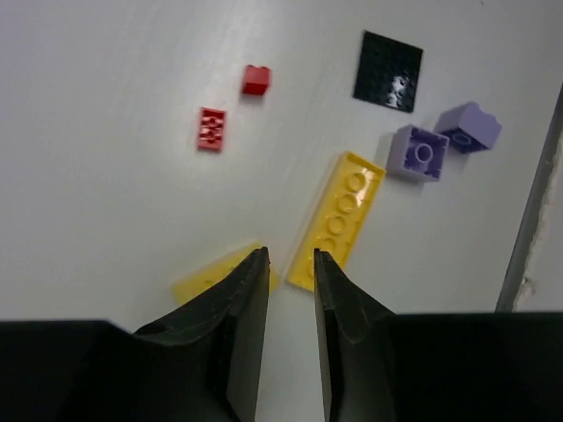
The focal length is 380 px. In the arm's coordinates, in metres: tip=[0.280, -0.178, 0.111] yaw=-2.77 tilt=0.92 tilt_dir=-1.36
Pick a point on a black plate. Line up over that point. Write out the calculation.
Black plate: at (388, 70)
Spot straight below the gripper: (263, 246)
Gap right in the image ≈ 0.089 m
Gap up in the image ≈ 0.124 m
Image right, in the arm's axes = (cos(yaw), sin(yaw)) = (cos(-2.77), sin(-2.77)) = (-0.932, -0.363)
Image up, in the arm's axes = (-sin(yaw), cos(yaw)) = (0.363, -0.932)
Move = gap right × image right + gap up × image up = 0.089 × (-0.932, -0.363) + 0.124 × (0.363, -0.932) = (-0.038, -0.148) m
New position = tip + move = (0.280, -0.178) + (-0.038, -0.148) = (0.242, -0.326) m
Distance to move = √((-0.038)² + (-0.148)²) = 0.153 m
Already lined up (within 0.02 m)? 0.153 ≥ 0.02, so no
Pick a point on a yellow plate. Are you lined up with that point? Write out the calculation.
Yellow plate: at (339, 216)
Spot straight below the gripper: (263, 246)
Gap right in the image ≈ 0.049 m
Gap up in the image ≈ 0.019 m
Image right, in the arm's axes = (cos(yaw), sin(yaw)) = (cos(-2.77), sin(-2.77)) = (-0.932, -0.363)
Image up, in the arm's axes = (-sin(yaw), cos(yaw)) = (0.363, -0.932)
Move = gap right × image right + gap up × image up = 0.049 × (-0.932, -0.363) + 0.019 × (0.363, -0.932) = (-0.039, -0.035) m
New position = tip + move = (0.280, -0.178) + (-0.039, -0.035) = (0.241, -0.213) m
Distance to move = √((-0.039)² + (-0.035)²) = 0.052 m
Lined up (within 0.02 m)? 0.052 ≥ 0.02, so no
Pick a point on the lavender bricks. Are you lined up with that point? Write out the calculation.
Lavender bricks: at (418, 152)
Spot straight below the gripper: (263, 246)
Gap right in the image ≈ 0.108 m
Gap up in the image ≈ 0.064 m
Image right, in the arm's axes = (cos(yaw), sin(yaw)) = (cos(-2.77), sin(-2.77)) = (-0.932, -0.363)
Image up, in the arm's axes = (-sin(yaw), cos(yaw)) = (0.363, -0.932)
Move = gap right × image right + gap up × image up = 0.108 × (-0.932, -0.363) + 0.064 × (0.363, -0.932) = (-0.077, -0.099) m
New position = tip + move = (0.280, -0.178) + (-0.077, -0.099) = (0.203, -0.277) m
Distance to move = √((-0.077)² + (-0.099)²) = 0.125 m
Lined up (within 0.02 m)? 0.125 ≥ 0.02, so no
